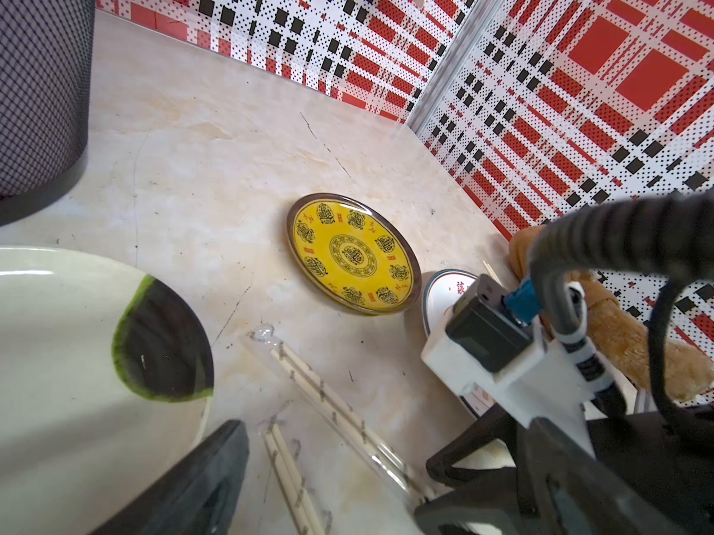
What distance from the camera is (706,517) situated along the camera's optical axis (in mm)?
104

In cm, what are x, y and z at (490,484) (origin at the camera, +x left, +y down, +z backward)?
(-7.2, 10.9, -15.7)

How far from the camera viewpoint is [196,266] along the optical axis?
0.228 m

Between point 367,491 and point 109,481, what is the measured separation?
126 mm

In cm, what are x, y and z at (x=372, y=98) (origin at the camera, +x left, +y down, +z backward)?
(-4.0, -37.2, -70.1)

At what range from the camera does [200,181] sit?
11.19 inches

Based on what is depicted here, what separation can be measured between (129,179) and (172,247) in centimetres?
6.9

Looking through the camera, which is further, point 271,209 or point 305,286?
point 271,209

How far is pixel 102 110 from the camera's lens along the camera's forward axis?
28.3 centimetres

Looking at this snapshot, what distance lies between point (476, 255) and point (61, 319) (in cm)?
46.1

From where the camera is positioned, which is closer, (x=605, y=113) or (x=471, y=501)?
(x=471, y=501)

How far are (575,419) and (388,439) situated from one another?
0.121 metres

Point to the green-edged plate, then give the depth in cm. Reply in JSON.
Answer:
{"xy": [45, 347], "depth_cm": 15.9}

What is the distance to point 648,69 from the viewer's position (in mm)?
465

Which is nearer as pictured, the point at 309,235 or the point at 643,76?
the point at 309,235

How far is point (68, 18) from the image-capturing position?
162 millimetres

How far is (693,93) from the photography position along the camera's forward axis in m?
0.429

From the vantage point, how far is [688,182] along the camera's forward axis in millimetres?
444
